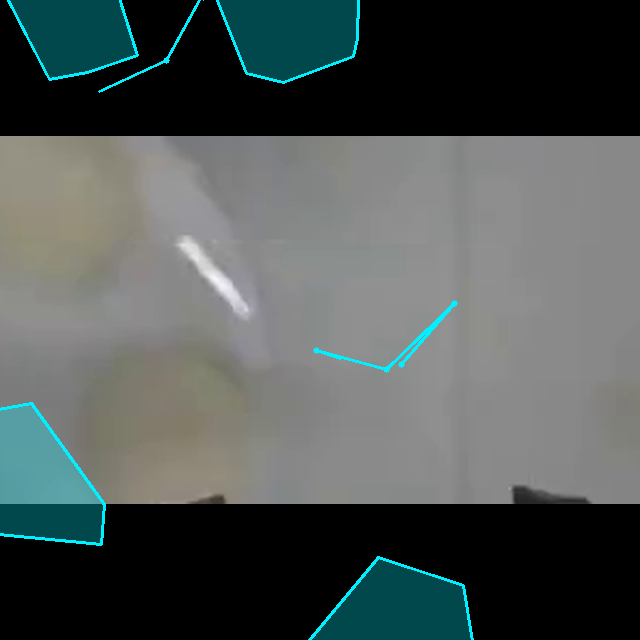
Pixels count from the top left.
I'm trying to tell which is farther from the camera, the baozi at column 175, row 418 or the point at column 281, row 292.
The point at column 281, row 292.

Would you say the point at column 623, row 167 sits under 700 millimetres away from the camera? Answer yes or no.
Yes.

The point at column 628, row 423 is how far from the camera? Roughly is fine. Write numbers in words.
Four hundred forty millimetres.

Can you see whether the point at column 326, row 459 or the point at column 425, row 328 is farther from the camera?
The point at column 425, row 328.

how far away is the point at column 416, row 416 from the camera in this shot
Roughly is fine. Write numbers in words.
Four hundred ninety-six millimetres.

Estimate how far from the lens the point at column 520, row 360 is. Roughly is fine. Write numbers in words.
Five hundred seven millimetres.

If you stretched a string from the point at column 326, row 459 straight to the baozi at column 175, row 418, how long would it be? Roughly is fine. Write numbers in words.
One hundred fourteen millimetres.

